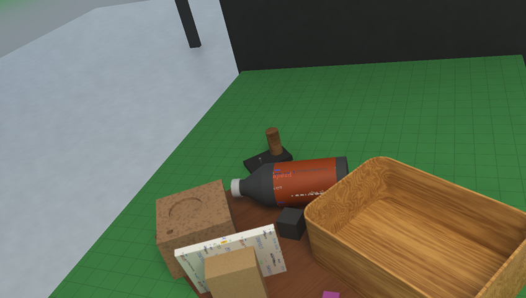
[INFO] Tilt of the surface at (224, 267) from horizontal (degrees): 0 deg
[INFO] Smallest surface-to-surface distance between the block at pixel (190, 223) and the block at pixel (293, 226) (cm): 5.7 cm
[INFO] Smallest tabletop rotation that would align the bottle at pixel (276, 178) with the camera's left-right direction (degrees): 8 deg
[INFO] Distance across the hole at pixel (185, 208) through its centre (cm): 5.0 cm
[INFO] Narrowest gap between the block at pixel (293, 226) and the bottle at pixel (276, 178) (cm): 1.5 cm
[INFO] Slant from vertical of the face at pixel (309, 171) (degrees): 65 deg
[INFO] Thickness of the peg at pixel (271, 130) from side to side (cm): 2.4 cm
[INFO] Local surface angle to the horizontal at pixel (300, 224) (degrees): 89 deg
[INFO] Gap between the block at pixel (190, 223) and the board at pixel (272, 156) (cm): 9.2 cm
